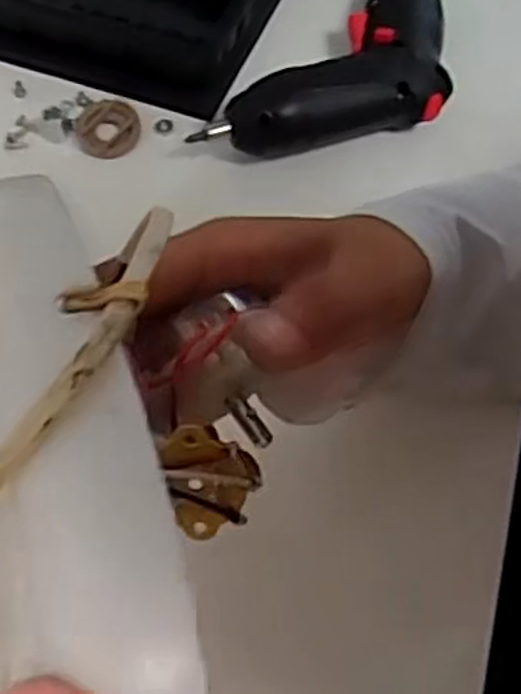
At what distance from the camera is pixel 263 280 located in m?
0.247

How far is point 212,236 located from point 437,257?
0.268 feet

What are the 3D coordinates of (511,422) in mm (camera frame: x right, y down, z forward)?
(108, 32, 395)

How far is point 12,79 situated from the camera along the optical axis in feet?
1.609

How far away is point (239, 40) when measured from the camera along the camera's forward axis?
468 mm

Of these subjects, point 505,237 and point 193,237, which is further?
point 505,237

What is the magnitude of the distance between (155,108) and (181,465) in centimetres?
32.1

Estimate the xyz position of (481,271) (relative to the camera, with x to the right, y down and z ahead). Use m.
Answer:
(0.077, -0.027, 0.310)

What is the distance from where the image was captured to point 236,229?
0.823 feet

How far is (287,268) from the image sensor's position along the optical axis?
0.248 metres

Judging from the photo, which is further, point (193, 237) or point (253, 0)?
point (253, 0)

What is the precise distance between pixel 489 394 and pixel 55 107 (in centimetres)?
27.4

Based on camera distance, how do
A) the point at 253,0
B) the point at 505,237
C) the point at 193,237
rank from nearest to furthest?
1. the point at 193,237
2. the point at 505,237
3. the point at 253,0

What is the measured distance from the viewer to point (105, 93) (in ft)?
1.598

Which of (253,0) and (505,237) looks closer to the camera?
(505,237)

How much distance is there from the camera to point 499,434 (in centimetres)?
39.4

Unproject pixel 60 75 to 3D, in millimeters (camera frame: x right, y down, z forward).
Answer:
(-117, -160, 491)

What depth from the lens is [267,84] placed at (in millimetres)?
448

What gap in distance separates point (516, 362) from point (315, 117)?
162mm

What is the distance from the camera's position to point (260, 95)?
444mm

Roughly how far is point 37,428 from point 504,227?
22.1cm

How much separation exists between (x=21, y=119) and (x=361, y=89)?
19.0 centimetres

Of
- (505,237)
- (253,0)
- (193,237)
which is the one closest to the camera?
(193,237)
